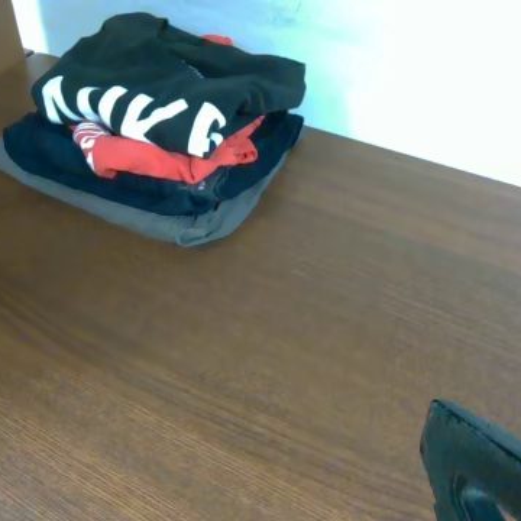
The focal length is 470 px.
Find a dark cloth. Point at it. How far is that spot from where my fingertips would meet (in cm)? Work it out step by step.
Where the fingertips would meet: pixel (195, 428), depth ≈ 9.5 cm
Dark cloth: pixel (142, 58), depth ≈ 48.5 cm
Ahead = object depth - fingertip depth = 48.5 - 9.5 = 39.0 cm
Right of the fingertips ≈ -5.8 cm
Down from the fingertips ≈ -24.4 cm
Total distance = sqrt(ahead^2 + right^2 + down^2) = sqrt(39.0^2 + (-5.8)^2 + (-24.4)^2) = 46.4 cm
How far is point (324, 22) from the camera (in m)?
0.519
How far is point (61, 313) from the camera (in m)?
0.403
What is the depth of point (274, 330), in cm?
39.4
